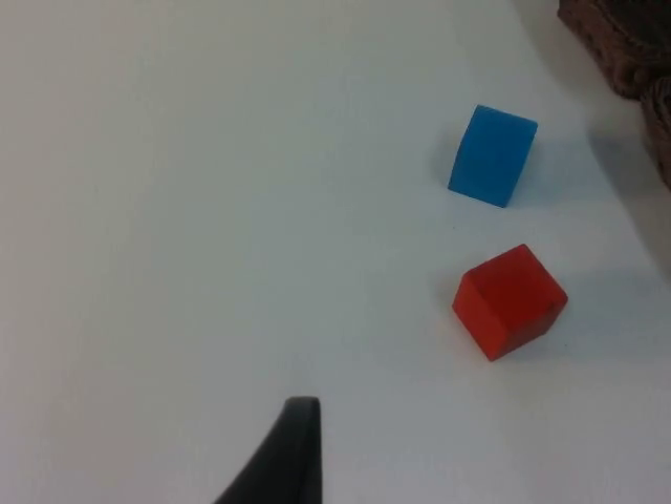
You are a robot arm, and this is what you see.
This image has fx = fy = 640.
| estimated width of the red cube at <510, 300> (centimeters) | 6.7 |
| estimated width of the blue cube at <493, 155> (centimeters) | 4.9 |
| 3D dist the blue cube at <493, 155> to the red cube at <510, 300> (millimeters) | 123 |
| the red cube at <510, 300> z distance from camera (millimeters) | 409 |
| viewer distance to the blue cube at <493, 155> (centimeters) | 47.6 |
